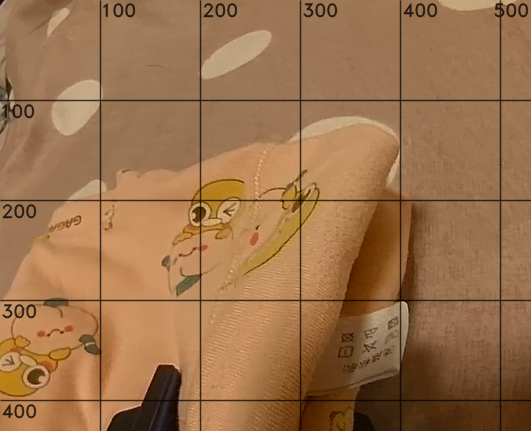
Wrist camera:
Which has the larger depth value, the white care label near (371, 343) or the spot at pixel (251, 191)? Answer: The spot at pixel (251, 191) lies farther out.
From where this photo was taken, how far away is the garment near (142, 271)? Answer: That's 14.8 cm.
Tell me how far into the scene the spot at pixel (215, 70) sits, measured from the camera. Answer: About 30.7 cm.
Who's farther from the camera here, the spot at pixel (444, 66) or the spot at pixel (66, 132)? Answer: The spot at pixel (66, 132) is more distant.
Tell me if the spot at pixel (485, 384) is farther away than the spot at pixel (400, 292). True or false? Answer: False
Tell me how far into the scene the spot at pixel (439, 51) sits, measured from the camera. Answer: Its depth is about 18.9 cm.
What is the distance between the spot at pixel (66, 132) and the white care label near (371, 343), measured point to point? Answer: 38.2 cm or so.
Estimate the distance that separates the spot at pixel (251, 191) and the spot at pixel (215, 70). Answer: I'd say 20.2 cm.
